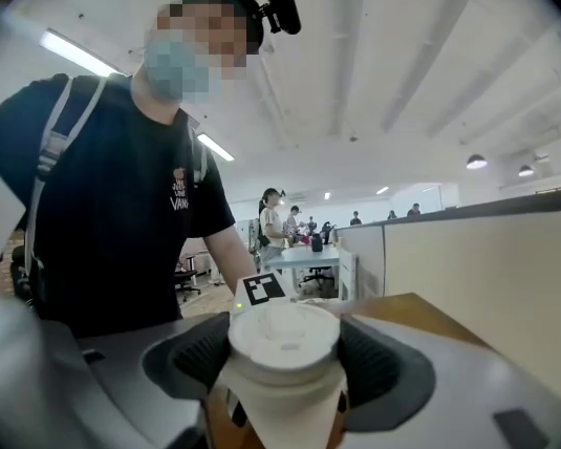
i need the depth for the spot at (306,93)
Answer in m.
2.66
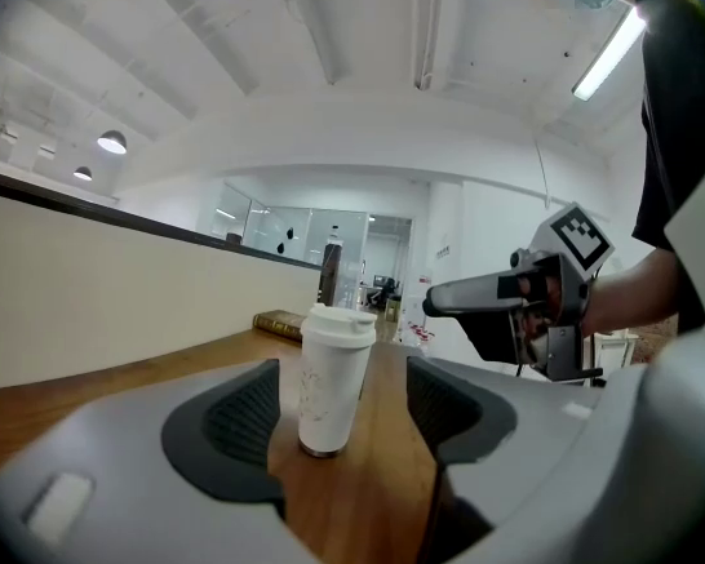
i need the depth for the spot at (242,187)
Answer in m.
3.38
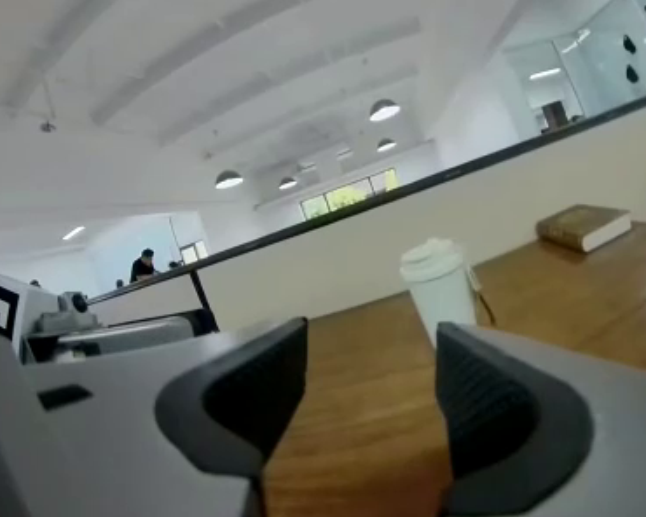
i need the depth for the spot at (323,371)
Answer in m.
0.54
